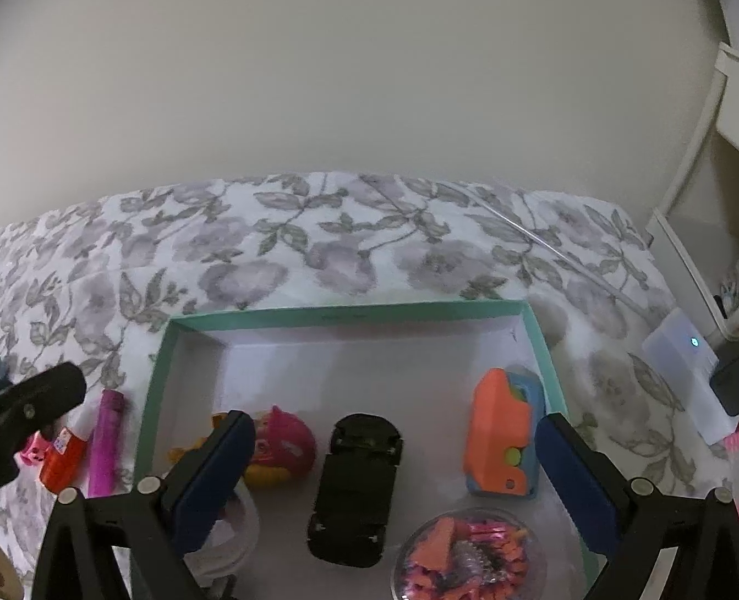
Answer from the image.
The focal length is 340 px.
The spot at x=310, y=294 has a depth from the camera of 238 mm.
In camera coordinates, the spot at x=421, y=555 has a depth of 111 mm.
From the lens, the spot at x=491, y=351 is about 206 mm away.
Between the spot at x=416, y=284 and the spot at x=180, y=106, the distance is 333 mm.
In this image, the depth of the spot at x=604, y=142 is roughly 290 mm.
